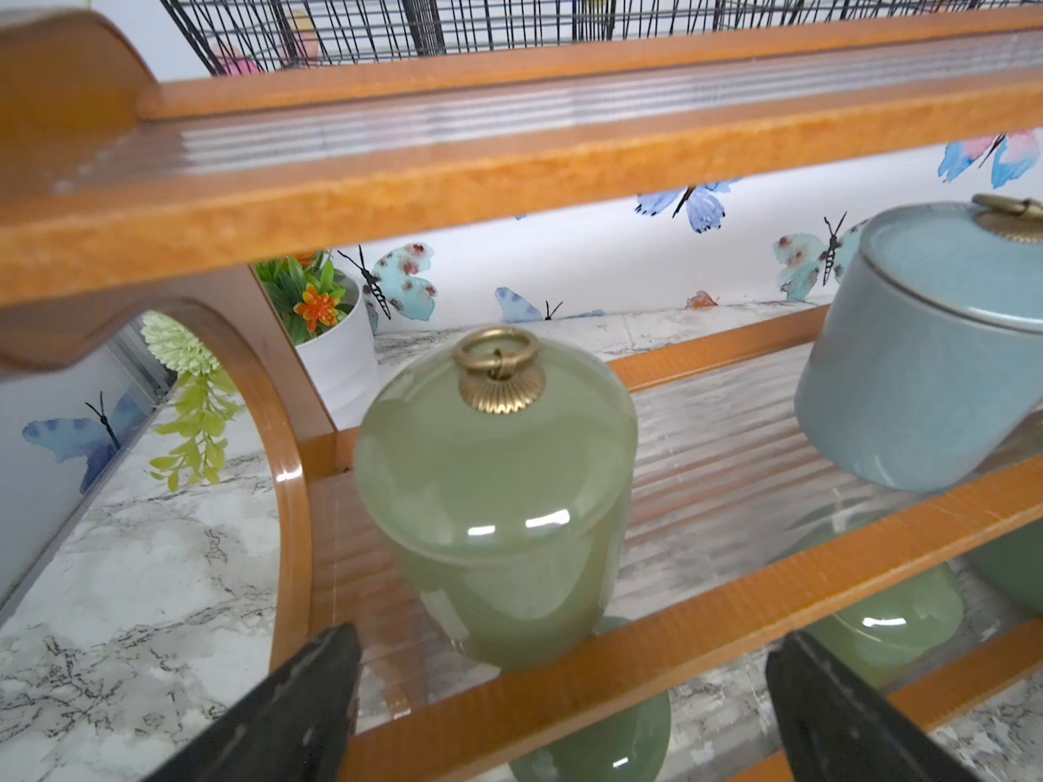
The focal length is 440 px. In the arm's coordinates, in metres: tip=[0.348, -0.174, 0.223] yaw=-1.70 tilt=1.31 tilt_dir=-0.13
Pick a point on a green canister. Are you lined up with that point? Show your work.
Green canister: pixel (495, 457)
Where the gripper would land if lowered vertically: (559, 722)
Offset right in the image ≈ -0.015 m
Offset up in the image ≈ 0.031 m
Image right, in the arm's axes = (cos(yaw), sin(yaw)) = (cos(-1.70), sin(-1.70)) = (-0.129, -0.992)
Image up, in the arm's axes = (-sin(yaw), cos(yaw)) = (0.992, -0.129)
Move = offset right * image right + offset up * image up = -0.015 * (-0.129, -0.992) + 0.031 * (0.992, -0.129) = (0.033, 0.011) m
Goal = tip + move = (0.348, -0.174) + (0.033, 0.011) = (0.381, -0.163) m
Length of the move = sqrt(0.033^2 + 0.011^2) = 0.035 m
Lined up (within 0.02 m)? 0.035 >= 0.02, so no
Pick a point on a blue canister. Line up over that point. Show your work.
Blue canister: pixel (977, 300)
Where the gripper would land if lowered vertically: (559, 722)
Offset right in the image ≈ 0.132 m
Offset up in the image ≈ 0.086 m
Image right, in the arm's axes = (cos(yaw), sin(yaw)) = (cos(-1.70), sin(-1.70)) = (-0.129, -0.992)
Image up, in the arm's axes = (-sin(yaw), cos(yaw)) = (0.992, -0.129)
Move = offset right * image right + offset up * image up = 0.132 * (-0.129, -0.992) + 0.086 * (0.992, -0.129) = (0.068, -0.142) m
Goal = tip + move = (0.348, -0.174) + (0.068, -0.142) = (0.416, -0.316) m
Length of the move = sqrt(0.068^2 + (-0.142)^2) = 0.157 m
Lined up to begin with (within 0.02 m)? 0.157 >= 0.02, so no
